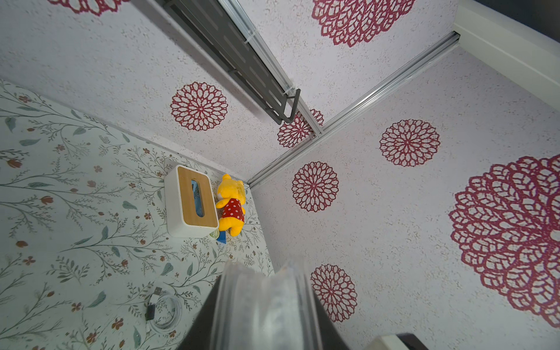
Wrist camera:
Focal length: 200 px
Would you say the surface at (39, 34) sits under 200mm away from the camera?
no
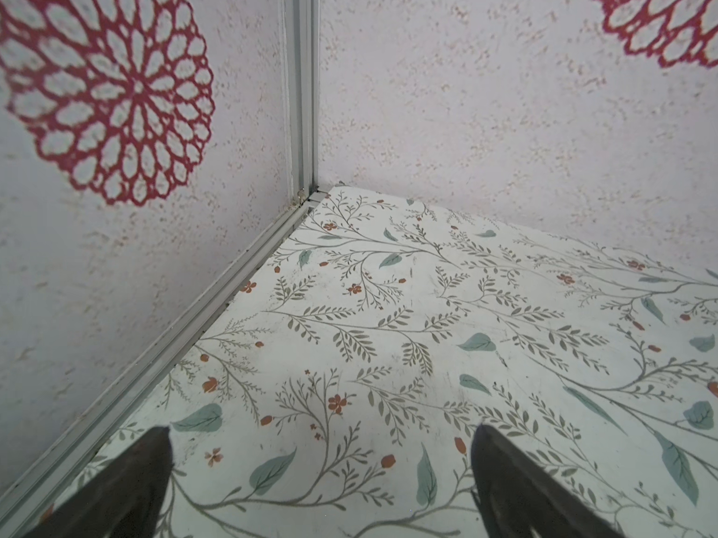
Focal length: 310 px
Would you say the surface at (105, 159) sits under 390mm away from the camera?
yes
